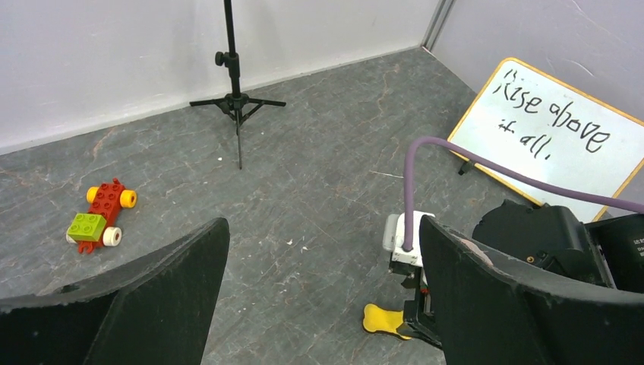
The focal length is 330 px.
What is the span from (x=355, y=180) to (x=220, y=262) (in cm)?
48.0

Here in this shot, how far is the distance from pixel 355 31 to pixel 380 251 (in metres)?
0.521

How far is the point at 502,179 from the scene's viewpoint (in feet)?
2.091

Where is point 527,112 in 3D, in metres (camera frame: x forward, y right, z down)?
(0.620, 0.380, -0.134)

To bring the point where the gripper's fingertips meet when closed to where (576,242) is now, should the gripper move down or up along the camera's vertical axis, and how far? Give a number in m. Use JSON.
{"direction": "down", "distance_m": 0.019}

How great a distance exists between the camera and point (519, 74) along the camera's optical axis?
0.628m

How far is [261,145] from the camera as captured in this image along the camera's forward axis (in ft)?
2.029

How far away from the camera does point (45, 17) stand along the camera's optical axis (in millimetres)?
453

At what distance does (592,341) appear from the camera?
5.5 cm

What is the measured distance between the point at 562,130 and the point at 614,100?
13.4 centimetres

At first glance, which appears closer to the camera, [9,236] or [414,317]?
[414,317]

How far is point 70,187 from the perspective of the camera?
0.512 meters

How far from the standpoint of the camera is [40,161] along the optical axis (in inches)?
20.84

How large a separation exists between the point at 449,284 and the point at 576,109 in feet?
2.159

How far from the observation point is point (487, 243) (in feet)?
0.814

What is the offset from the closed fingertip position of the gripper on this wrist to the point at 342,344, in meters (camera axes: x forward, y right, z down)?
(0.297, 0.022, 0.200)

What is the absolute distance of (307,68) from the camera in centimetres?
75.9

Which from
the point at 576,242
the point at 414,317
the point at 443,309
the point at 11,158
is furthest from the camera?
the point at 11,158

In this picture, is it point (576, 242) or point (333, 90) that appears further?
point (333, 90)

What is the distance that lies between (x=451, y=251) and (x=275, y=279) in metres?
0.407

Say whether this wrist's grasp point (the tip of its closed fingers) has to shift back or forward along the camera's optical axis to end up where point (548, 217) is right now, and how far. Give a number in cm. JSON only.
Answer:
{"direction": "forward", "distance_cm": 7.7}

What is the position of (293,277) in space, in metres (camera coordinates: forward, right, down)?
(0.488, -0.050, 0.139)

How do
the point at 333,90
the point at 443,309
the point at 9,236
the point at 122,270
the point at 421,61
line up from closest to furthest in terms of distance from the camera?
the point at 122,270
the point at 443,309
the point at 9,236
the point at 333,90
the point at 421,61

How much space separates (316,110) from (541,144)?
1.444ft

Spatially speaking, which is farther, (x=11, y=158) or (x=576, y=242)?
(x=11, y=158)

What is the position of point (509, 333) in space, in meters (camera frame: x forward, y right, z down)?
(0.077, 0.043, 0.035)

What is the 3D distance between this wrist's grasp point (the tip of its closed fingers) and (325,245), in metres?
0.383
